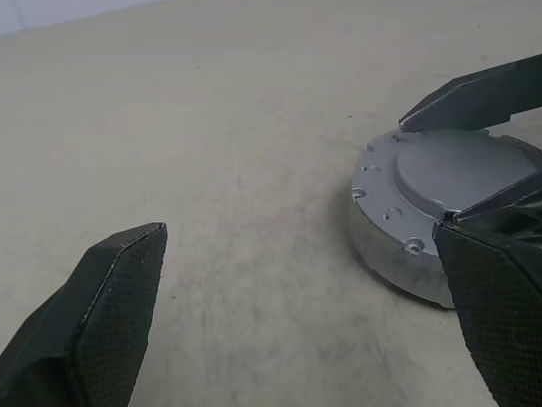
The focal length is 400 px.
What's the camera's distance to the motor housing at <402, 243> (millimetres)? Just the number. 143
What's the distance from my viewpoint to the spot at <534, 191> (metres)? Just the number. 0.12
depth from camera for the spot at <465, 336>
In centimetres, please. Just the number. 9
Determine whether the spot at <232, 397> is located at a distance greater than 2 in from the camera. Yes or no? yes
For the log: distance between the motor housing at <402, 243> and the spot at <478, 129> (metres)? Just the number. 0.09
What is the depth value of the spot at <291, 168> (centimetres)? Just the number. 23
